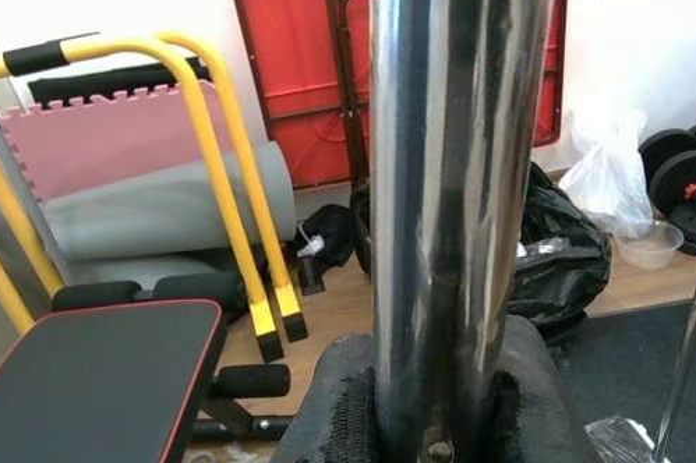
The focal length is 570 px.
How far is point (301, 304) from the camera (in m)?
1.488
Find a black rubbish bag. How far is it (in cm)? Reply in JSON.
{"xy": [564, 271], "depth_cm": 116.1}
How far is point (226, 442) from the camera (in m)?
1.106
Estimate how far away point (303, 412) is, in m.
0.076
